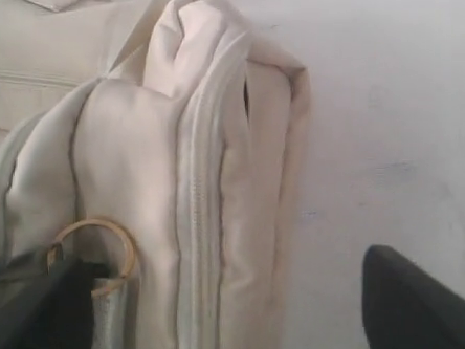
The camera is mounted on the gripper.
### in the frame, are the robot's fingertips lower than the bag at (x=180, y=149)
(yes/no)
yes

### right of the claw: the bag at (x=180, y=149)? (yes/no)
no

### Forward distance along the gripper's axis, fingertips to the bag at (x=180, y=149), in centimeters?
7.4

